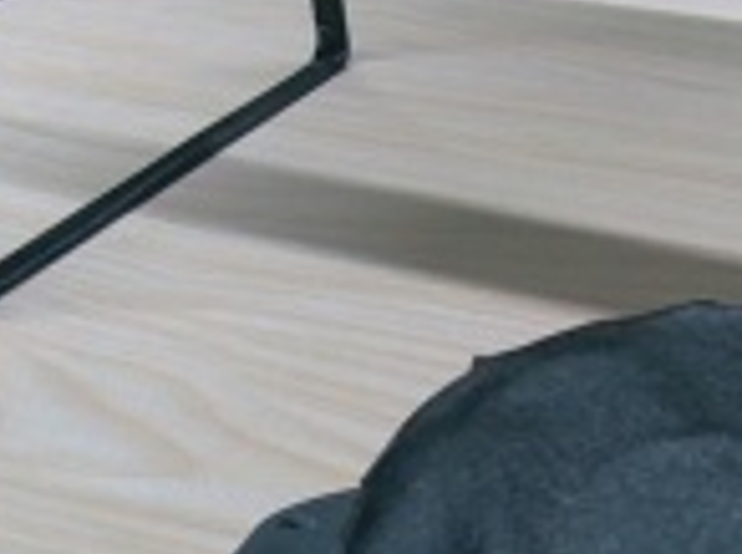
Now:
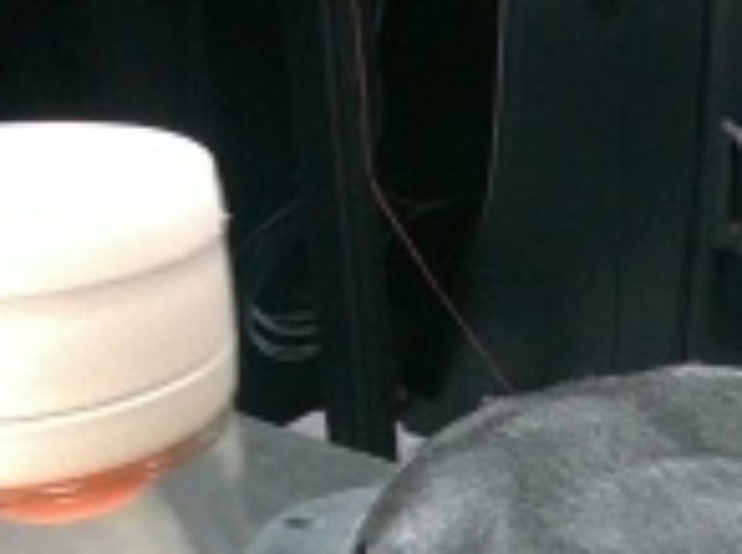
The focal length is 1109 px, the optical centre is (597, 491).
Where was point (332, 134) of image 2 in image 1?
out of view
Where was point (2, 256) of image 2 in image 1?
out of view
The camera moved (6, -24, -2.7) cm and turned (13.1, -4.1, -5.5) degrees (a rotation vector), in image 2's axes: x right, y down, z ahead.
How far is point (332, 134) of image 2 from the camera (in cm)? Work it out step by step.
Match in image 1: out of view, so can't triangulate
Depth ≈ 141.8 cm
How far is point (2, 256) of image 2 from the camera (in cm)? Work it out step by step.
Match in image 1: out of view, so can't triangulate
Depth ≈ 12.8 cm
